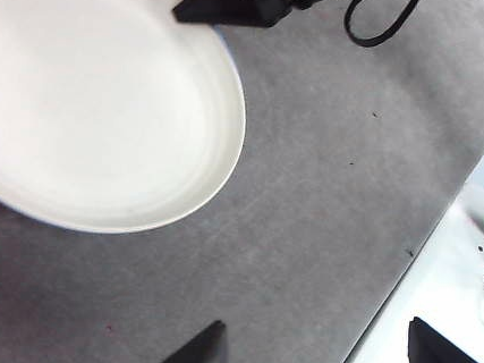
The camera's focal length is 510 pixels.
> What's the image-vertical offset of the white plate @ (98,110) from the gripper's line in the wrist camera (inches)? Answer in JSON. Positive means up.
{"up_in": 0.4}
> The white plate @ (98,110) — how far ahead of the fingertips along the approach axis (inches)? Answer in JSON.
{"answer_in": 10.3}
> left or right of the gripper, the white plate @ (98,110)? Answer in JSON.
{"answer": "left"}
